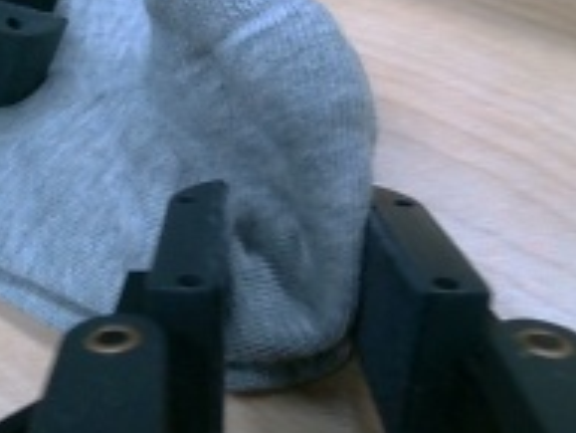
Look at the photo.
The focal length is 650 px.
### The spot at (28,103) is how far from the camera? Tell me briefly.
Looks like 12.9 centimetres.

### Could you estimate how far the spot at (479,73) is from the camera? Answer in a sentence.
The depth is 13.4 centimetres.

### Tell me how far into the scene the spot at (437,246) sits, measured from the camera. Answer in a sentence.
That's 8.0 centimetres.

